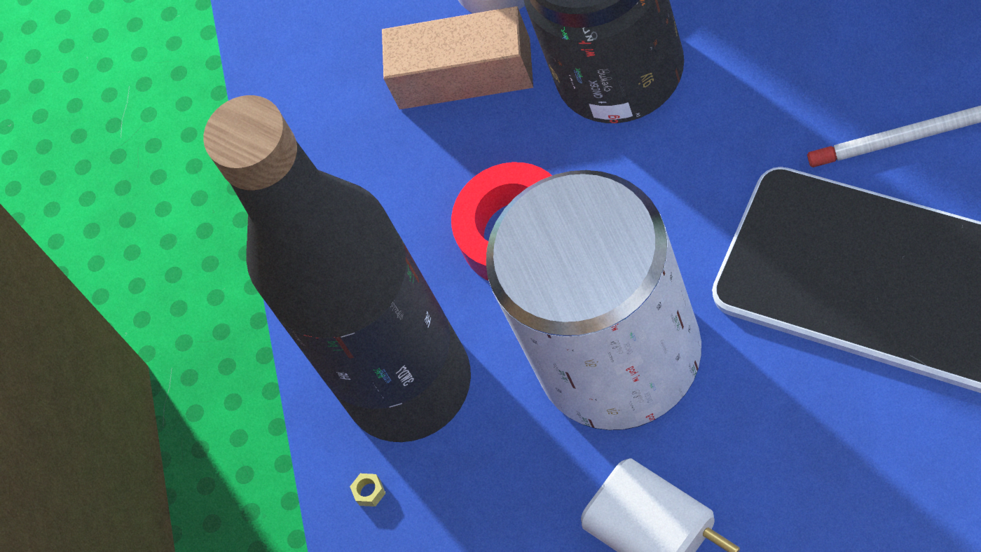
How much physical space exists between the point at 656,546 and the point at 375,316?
155mm

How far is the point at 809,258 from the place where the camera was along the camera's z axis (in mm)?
954

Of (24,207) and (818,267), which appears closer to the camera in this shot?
(818,267)

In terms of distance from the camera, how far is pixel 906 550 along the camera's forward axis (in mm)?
896

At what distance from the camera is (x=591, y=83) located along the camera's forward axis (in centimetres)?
97.8

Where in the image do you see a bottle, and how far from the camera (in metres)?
[339, 279], 0.838 metres

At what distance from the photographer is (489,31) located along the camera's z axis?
1.017 meters

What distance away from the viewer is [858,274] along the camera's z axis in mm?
946

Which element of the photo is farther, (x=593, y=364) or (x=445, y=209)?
(x=445, y=209)

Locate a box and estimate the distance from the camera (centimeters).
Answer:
(457,58), 101.4 centimeters

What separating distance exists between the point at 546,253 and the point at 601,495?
0.116 metres

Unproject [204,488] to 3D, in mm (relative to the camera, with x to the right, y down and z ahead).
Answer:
(-219, 163, 1658)

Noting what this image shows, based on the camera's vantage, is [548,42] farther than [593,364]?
Yes

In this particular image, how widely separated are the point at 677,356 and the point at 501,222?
10.0 cm

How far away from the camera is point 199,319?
1.725m

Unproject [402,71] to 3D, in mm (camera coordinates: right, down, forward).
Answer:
(-41, -96, 1018)

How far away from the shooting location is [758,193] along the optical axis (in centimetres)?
97.4

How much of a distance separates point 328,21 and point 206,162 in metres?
0.728

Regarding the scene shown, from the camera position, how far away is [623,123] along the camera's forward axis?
1.015 meters
